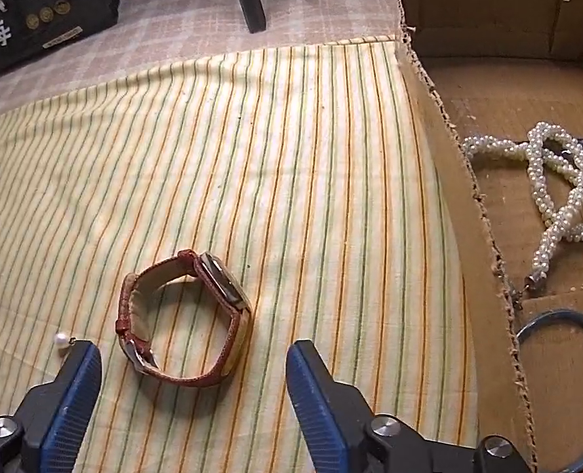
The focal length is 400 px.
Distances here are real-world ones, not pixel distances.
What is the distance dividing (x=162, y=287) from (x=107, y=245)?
0.045 metres

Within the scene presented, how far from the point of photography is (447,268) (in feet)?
0.566

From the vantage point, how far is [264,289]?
18.0 cm

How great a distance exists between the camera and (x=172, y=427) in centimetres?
15.3

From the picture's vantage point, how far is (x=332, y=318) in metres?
0.169

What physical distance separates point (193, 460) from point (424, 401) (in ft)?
0.317

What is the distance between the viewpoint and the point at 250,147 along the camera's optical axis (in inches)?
8.72

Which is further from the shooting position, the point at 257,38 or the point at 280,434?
the point at 257,38

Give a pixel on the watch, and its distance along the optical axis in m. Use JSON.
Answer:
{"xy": [186, 325], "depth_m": 0.175}

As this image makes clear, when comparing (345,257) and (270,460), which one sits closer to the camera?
(270,460)

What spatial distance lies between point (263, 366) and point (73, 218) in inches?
5.75

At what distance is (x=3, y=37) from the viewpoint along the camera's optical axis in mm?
302

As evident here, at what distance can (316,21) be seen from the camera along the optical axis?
28.1cm

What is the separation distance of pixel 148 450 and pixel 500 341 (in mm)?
143

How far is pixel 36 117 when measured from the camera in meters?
0.272

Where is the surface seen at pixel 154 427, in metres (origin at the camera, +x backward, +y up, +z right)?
(-0.153, -0.083, -0.056)

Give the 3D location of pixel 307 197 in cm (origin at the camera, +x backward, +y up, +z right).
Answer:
(-19.9, 1.9, 0.8)

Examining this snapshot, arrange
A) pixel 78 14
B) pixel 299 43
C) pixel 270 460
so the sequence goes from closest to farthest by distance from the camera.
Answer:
pixel 270 460
pixel 299 43
pixel 78 14
